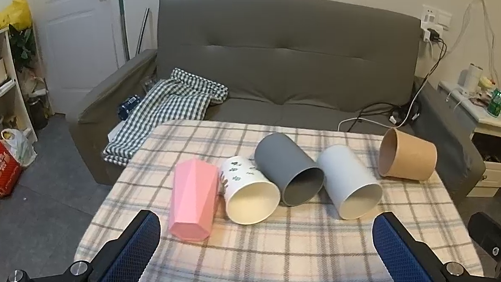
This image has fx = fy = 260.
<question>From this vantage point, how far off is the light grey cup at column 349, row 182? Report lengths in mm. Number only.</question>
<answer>327</answer>
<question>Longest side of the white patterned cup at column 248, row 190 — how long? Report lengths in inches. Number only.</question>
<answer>3.7</answer>
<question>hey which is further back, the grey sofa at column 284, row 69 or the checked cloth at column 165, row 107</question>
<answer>grey sofa</answer>
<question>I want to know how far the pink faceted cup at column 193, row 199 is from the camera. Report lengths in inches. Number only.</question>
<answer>11.8</answer>
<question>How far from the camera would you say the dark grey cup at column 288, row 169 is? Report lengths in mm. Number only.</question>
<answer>342</answer>
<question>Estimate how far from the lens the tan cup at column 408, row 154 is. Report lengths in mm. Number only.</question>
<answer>380</answer>
